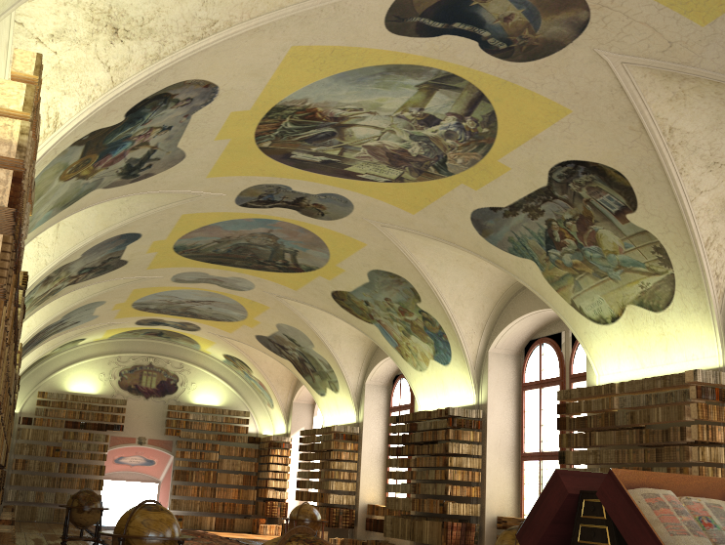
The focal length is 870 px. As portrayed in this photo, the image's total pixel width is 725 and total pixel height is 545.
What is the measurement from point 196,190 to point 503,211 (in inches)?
229

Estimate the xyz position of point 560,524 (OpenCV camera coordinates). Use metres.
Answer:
(1.59, 2.03, 7.02)

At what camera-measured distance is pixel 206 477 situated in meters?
34.4

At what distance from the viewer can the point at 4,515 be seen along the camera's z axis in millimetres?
22965

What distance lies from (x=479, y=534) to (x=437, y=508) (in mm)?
1121

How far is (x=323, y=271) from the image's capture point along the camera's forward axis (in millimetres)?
22149

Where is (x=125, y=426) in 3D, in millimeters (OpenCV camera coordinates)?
(-9564, 6200, 34444)

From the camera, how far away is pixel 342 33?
1101 cm

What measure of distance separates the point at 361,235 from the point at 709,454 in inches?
348

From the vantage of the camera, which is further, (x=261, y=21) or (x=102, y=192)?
(x=102, y=192)

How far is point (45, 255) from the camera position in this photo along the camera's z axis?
1720cm

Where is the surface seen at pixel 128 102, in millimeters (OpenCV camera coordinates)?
(-2939, -2137, 10755)

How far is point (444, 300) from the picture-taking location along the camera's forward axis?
66.2ft

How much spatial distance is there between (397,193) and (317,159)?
1931mm

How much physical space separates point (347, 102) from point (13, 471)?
83.8 feet

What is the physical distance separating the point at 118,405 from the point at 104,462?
101 inches

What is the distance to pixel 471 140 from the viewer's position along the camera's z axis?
14.1 meters

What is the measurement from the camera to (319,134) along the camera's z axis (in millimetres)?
14417

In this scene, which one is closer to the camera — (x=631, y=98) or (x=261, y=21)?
(x=261, y=21)

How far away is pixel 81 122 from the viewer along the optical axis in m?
10.3

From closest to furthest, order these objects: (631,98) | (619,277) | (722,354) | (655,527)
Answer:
1. (655,527)
2. (631,98)
3. (722,354)
4. (619,277)

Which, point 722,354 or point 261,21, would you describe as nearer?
point 261,21

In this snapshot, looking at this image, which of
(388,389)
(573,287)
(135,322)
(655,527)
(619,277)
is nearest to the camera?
(655,527)
